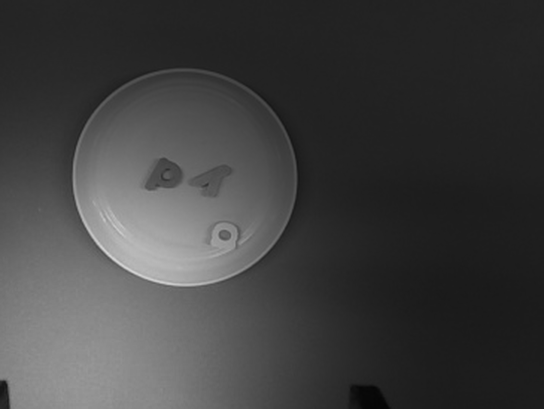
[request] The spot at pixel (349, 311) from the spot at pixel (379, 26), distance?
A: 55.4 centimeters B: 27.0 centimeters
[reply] B
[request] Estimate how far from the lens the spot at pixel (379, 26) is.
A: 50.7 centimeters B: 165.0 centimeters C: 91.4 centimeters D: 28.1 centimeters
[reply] A
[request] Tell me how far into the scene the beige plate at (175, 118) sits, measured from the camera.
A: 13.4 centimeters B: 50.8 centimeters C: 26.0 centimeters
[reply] B
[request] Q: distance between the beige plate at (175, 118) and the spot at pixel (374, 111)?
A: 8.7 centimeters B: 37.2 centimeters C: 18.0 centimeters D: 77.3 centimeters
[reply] C
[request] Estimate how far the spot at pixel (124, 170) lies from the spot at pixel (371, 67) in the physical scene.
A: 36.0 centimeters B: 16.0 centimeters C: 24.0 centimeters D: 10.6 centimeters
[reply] C
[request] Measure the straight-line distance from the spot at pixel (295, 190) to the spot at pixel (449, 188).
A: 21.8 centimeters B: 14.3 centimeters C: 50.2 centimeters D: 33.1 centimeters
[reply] B
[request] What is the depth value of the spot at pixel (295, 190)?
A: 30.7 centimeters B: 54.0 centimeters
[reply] B
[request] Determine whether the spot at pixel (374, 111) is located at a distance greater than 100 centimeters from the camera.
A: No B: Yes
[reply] A
